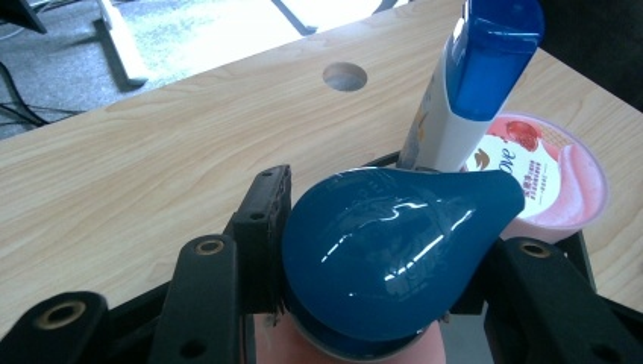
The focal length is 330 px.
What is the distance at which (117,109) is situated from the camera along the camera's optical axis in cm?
32.3

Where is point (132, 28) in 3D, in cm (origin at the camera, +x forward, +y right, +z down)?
(137.9, -79.9, -65.3)

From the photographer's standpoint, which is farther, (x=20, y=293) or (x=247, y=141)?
(x=247, y=141)

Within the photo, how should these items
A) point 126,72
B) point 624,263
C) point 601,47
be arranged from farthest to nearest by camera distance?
1. point 126,72
2. point 601,47
3. point 624,263

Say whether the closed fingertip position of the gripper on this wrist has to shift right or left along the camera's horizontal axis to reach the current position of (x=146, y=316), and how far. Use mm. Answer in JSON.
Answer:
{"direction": "left", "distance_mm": 46}

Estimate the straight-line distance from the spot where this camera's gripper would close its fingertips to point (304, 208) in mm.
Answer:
35

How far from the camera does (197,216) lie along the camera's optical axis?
26.3cm

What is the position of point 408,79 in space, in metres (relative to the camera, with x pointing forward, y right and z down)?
(0.368, 0.097, -0.115)

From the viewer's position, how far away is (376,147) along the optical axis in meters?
0.31

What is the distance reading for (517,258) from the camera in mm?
69

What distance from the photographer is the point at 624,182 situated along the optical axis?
0.30 m

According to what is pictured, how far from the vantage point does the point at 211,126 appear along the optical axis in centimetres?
31.6

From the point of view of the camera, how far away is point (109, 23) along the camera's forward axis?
131.7 cm

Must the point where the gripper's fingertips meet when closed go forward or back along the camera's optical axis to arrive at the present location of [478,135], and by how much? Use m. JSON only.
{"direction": "forward", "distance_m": 0.048}

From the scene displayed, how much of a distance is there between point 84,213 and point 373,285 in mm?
276

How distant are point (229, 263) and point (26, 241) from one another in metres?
0.27

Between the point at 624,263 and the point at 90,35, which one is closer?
the point at 624,263

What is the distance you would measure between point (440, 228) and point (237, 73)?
33.6 centimetres

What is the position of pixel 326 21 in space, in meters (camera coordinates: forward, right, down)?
(1.482, 0.022, -0.725)

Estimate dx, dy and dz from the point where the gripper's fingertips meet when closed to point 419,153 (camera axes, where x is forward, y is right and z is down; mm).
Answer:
(78, 47, -24)

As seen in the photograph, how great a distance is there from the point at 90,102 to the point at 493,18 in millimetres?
1367

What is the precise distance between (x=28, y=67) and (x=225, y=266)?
1.66m

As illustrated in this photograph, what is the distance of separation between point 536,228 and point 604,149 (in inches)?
8.26

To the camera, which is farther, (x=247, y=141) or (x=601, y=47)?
(x=601, y=47)

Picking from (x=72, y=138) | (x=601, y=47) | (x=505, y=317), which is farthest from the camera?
(x=601, y=47)

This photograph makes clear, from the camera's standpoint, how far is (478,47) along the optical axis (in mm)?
138

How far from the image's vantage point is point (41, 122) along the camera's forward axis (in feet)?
3.57
